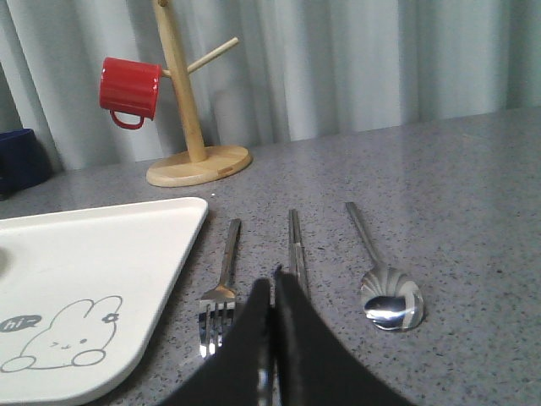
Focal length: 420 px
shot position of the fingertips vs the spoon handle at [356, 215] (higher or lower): lower
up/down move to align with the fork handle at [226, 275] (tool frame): 99 millimetres down
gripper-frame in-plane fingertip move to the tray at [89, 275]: 155 millimetres to the left, 117 millimetres down
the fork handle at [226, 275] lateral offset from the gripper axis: 36 millimetres to the left
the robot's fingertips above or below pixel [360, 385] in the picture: above
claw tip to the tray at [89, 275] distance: 284 millimetres
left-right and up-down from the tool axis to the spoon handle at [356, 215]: 76 millimetres to the right, 82 millimetres down
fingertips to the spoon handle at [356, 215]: 276 millimetres
